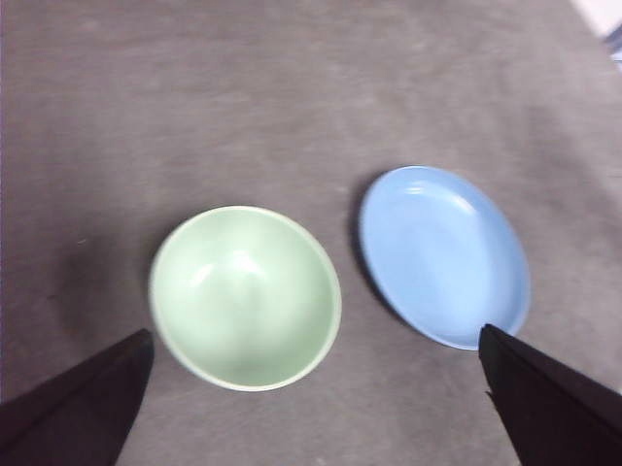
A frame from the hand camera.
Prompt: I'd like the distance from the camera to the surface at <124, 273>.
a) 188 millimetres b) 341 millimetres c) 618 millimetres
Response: b

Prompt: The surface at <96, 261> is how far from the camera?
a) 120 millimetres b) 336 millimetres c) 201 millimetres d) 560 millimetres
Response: b

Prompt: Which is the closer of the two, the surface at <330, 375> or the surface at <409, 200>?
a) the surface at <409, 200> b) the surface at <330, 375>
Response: b

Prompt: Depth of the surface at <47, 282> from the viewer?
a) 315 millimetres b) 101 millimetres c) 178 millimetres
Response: a

